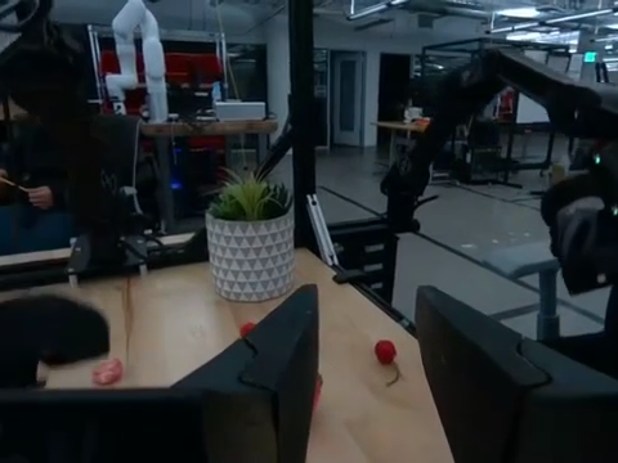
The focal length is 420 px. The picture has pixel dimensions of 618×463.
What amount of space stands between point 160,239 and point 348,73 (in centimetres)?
516.8

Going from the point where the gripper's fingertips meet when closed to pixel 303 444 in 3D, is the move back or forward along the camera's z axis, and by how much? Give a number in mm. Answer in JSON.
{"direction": "back", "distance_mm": 24}

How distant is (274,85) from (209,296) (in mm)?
4814

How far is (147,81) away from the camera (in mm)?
2590

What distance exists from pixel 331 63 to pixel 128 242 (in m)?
5.252

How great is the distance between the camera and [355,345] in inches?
20.29

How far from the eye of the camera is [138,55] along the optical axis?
262.2 centimetres

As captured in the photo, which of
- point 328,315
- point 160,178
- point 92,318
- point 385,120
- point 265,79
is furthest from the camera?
point 385,120

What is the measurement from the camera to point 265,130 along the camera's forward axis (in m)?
2.585

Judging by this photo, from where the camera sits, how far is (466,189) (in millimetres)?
5014

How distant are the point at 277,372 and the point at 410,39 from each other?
6056 millimetres

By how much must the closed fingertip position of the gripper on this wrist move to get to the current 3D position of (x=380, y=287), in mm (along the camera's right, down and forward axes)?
(147, 107, 830)

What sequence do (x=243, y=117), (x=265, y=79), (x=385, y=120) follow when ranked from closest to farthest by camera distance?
(x=243, y=117), (x=265, y=79), (x=385, y=120)

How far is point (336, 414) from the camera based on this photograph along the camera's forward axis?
400mm

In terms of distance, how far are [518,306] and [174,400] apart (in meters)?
2.570

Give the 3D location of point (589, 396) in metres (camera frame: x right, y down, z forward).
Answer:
(0.032, 0.019, 0.045)

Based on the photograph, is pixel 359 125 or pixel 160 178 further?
pixel 359 125

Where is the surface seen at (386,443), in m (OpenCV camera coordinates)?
(0.069, 0.189, 0.364)

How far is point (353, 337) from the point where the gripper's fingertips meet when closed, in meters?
0.441

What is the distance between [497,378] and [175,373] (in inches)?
18.26

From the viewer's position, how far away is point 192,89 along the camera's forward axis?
317.2 cm

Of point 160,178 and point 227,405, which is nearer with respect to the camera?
point 227,405

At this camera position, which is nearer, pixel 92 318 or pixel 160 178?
pixel 92 318

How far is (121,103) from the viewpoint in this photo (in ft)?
8.795

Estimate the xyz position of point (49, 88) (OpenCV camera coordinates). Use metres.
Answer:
(-0.289, -0.160, 0.477)

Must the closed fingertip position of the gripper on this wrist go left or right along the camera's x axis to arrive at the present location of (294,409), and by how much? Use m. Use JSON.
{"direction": "left", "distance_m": 0.018}

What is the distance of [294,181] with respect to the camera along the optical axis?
32.67 inches
